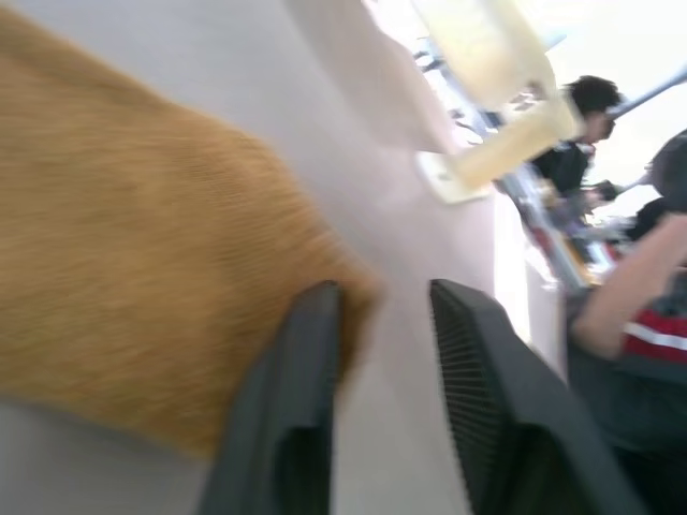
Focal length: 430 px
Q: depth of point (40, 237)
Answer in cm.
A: Roughly 7.3 cm from the viewpoint.
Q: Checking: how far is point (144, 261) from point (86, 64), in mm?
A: About 51 mm.
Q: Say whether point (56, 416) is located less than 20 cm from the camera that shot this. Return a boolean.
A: true
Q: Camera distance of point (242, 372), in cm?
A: Roughly 8.3 cm from the viewpoint.
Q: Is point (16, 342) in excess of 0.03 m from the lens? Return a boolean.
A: true
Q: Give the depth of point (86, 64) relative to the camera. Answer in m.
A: Around 0.096 m.
